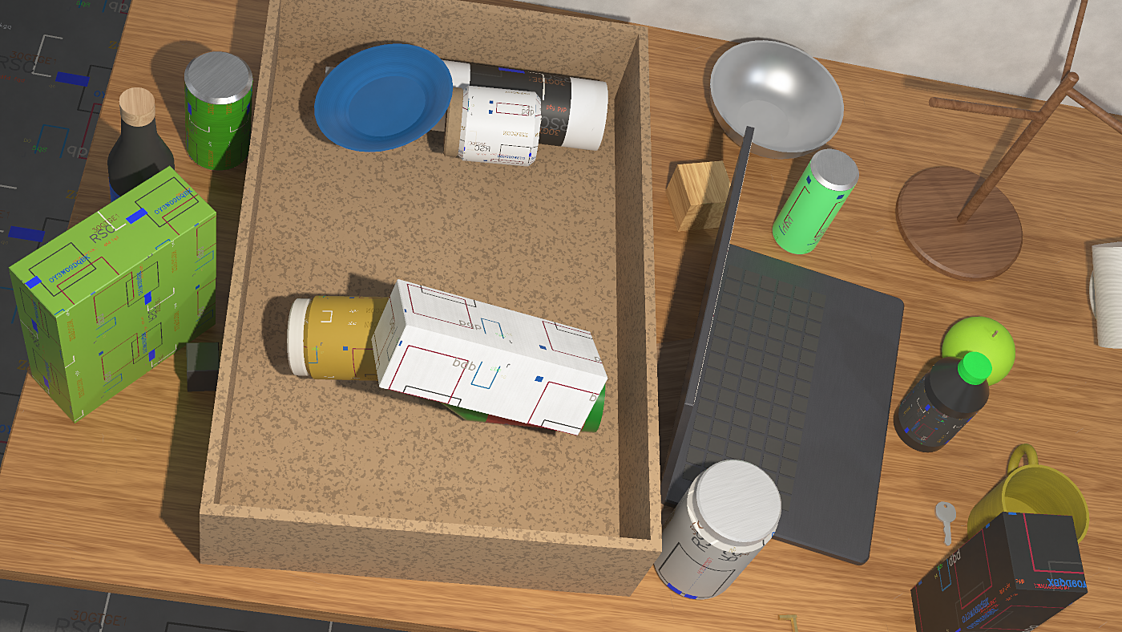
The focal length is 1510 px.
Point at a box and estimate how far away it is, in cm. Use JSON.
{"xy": [486, 358], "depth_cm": 131.4}
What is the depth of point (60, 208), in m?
2.47
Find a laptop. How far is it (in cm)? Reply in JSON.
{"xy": [789, 389], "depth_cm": 156.7}
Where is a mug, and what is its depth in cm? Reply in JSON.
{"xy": [1107, 293], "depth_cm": 156.2}
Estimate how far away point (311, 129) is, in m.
1.62
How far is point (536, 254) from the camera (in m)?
1.60
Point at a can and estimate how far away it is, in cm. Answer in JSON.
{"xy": [218, 110], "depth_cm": 148.2}
